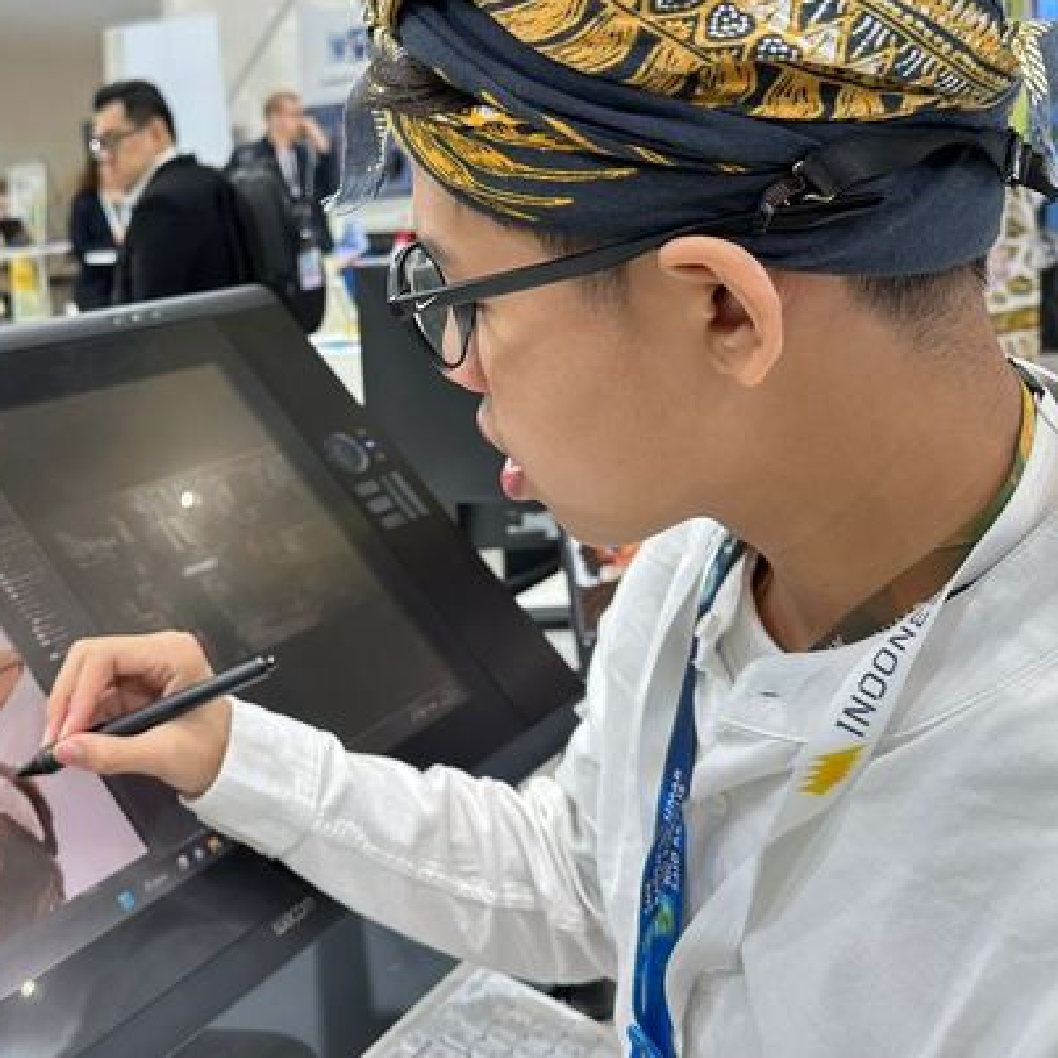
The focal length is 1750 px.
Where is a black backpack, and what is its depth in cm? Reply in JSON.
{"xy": [267, 225], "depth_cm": 311.1}
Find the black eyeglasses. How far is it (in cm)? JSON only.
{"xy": [464, 298], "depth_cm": 66.2}
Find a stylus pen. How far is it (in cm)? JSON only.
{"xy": [164, 709], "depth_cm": 77.7}
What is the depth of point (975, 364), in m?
0.651
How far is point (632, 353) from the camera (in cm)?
64.2
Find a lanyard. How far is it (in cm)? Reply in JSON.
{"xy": [804, 780], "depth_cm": 64.0}
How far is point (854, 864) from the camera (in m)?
0.634
